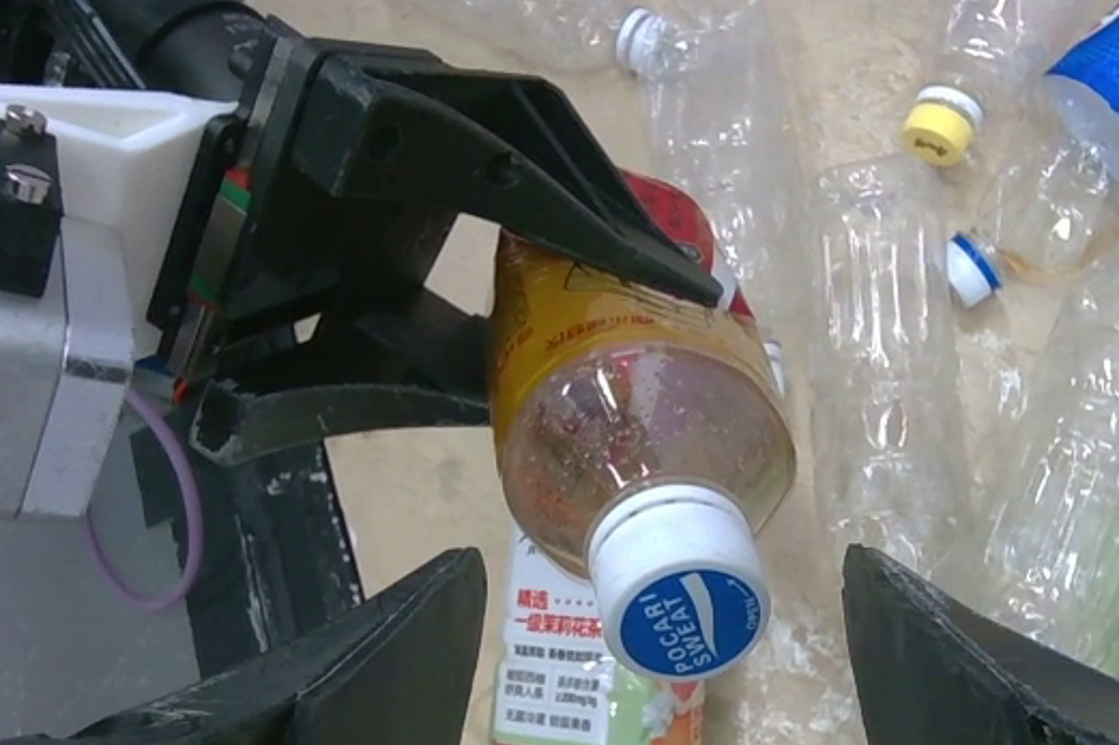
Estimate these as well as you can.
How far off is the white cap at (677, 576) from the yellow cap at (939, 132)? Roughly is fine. I'd say 30 cm.
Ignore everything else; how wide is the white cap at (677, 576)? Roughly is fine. The white cap at (677, 576): about 3 cm.
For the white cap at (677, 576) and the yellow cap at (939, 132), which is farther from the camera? The yellow cap, by depth.
